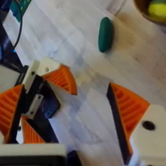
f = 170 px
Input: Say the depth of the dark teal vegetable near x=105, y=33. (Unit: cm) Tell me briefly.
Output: Looks like 40.9 centimeters.
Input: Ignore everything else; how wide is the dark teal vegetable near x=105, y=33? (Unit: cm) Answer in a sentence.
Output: That'd be about 3.9 centimeters.
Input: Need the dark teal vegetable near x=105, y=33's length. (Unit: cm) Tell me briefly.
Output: Probably 8.7 centimeters.
